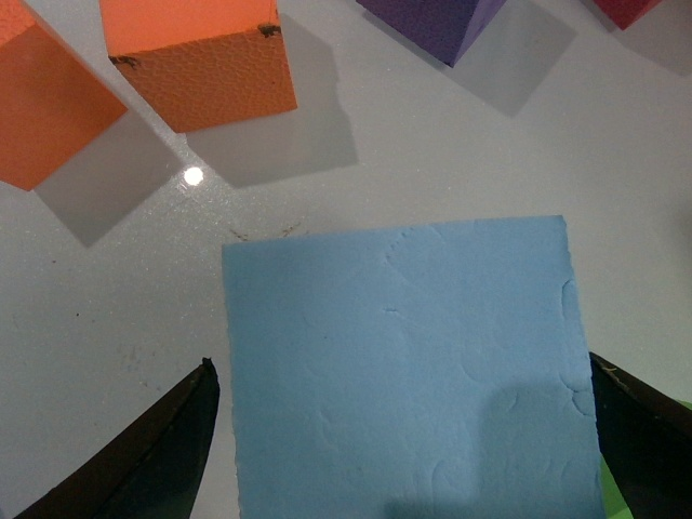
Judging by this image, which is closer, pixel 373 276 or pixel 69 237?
pixel 373 276

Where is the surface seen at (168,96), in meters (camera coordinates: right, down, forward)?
(-0.072, -0.068, 0.173)

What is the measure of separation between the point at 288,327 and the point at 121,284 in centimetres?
15.3

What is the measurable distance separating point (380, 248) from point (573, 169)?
0.172m

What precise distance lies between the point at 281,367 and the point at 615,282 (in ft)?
0.617

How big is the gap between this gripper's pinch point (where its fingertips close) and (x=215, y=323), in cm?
11.6

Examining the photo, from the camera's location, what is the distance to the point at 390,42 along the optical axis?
21.5 cm

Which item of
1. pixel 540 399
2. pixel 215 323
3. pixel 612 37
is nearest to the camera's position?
pixel 540 399

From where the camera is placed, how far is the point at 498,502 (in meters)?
0.072

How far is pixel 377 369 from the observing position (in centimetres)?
7.5

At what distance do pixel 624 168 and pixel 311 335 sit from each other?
0.668ft

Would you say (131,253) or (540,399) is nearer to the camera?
(540,399)

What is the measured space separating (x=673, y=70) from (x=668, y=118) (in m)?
0.026

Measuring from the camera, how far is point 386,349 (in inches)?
2.96

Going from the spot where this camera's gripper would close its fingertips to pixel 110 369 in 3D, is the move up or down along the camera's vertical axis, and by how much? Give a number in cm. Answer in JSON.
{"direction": "down", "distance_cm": 2.5}

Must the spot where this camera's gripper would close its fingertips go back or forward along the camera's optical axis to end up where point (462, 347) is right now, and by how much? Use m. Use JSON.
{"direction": "back", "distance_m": 0.026}

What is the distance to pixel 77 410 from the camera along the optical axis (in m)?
0.190

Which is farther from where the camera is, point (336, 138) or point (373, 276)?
point (336, 138)

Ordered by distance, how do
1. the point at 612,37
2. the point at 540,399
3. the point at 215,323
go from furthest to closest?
the point at 612,37 > the point at 215,323 > the point at 540,399

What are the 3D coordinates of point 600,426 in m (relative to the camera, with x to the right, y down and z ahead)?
(0.053, 0.034, 0.089)

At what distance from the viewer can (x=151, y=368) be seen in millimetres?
193

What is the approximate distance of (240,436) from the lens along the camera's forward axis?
7.2 centimetres

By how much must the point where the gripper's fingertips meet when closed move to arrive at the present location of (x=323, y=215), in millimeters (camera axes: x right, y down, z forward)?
(-19, -45, 101)

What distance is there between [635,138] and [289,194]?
6.77 inches

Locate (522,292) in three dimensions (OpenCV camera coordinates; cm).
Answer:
(3.2, 0.5, 7.8)

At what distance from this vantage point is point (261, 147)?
0.677 feet

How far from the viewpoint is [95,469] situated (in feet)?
0.221
